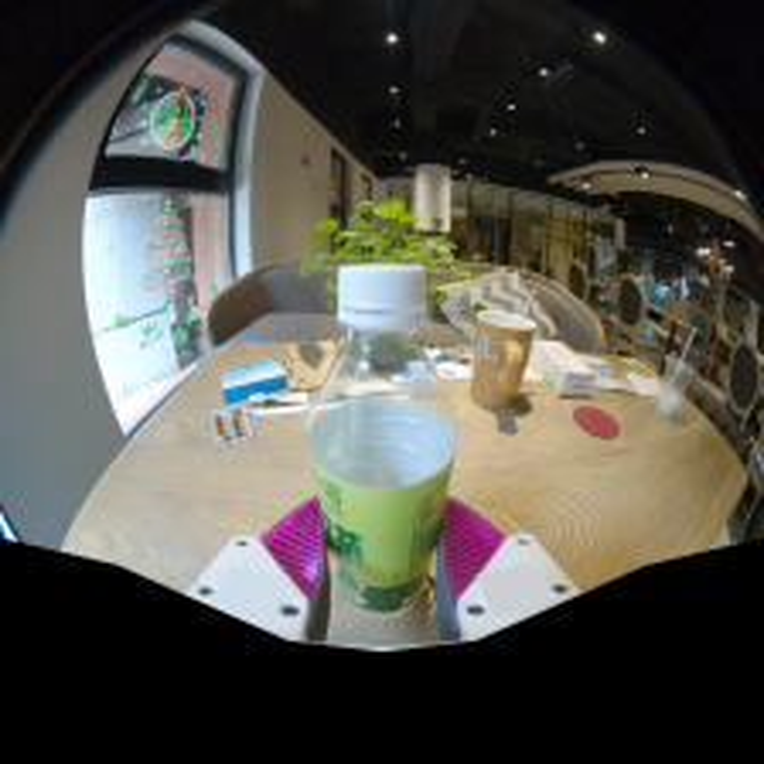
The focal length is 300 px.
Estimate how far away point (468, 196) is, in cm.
517.4
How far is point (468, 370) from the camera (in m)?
0.54
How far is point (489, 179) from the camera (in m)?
4.68
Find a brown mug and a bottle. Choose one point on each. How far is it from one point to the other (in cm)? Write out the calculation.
Brown mug: at (503, 339), depth ~ 36.7 cm
Bottle: at (383, 424), depth ~ 8.6 cm
Offset across the image ~ 17.0 cm
Depth offset = 36.7 - 8.6 = 28.1 cm
Straight-line distance = sqrt(offset across the image**2 + depth offset**2) = sqrt(17.0**2 + 28.1**2) = 32.8 cm
